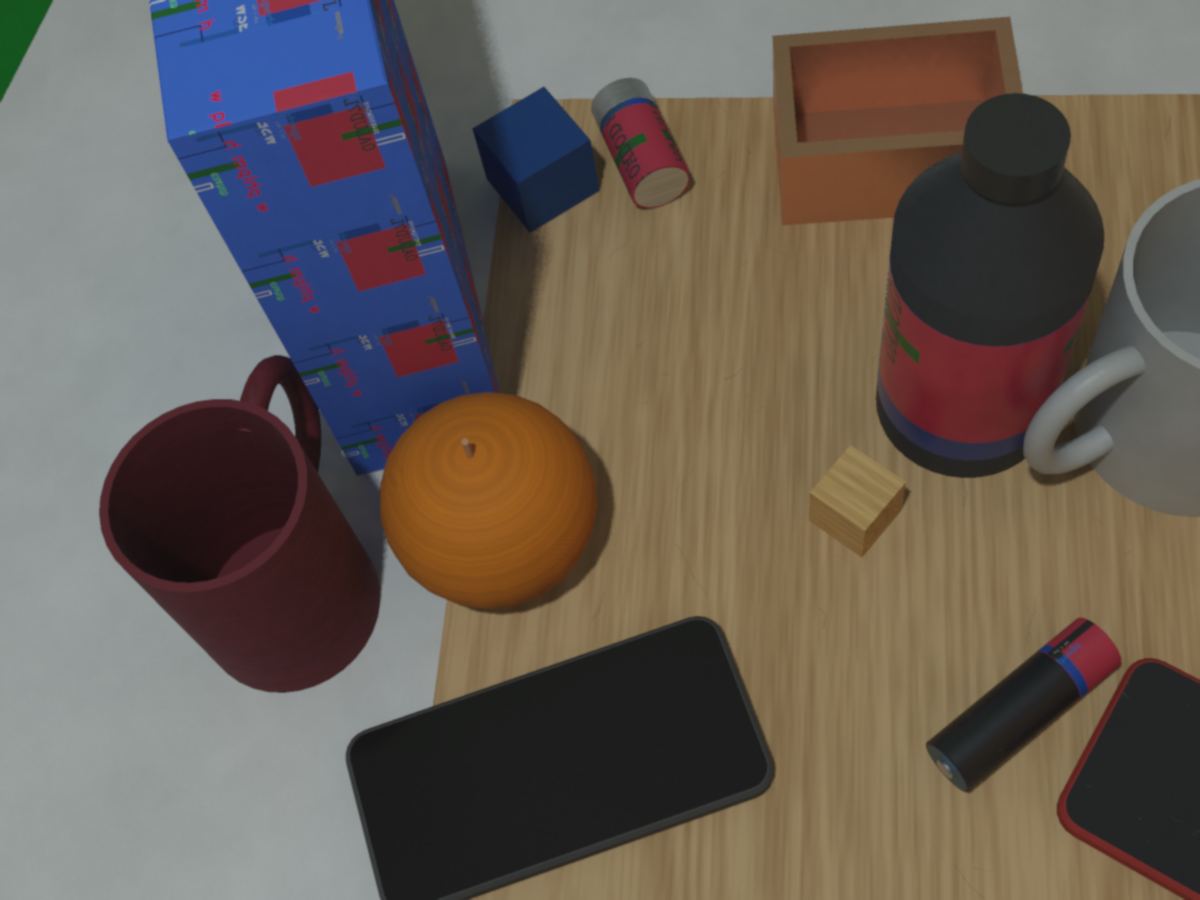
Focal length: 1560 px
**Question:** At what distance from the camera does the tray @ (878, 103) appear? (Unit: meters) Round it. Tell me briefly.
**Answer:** 0.65 m or so.

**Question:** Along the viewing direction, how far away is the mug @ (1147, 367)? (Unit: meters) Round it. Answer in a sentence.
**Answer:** That's 0.50 m.

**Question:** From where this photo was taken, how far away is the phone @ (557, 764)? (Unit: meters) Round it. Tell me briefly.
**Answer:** About 0.54 m.

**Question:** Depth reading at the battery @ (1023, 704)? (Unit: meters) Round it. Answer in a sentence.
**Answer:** That's 0.52 m.

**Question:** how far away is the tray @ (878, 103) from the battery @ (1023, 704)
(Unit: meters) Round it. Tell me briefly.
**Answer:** Around 0.27 m, point to point.

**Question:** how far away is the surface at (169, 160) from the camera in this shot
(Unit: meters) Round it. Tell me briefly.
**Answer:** Roughly 0.69 m.

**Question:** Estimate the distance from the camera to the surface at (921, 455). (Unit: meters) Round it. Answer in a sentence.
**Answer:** The depth is 0.58 m.

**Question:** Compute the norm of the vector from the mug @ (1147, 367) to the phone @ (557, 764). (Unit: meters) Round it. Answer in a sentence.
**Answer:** It's about 0.24 m.

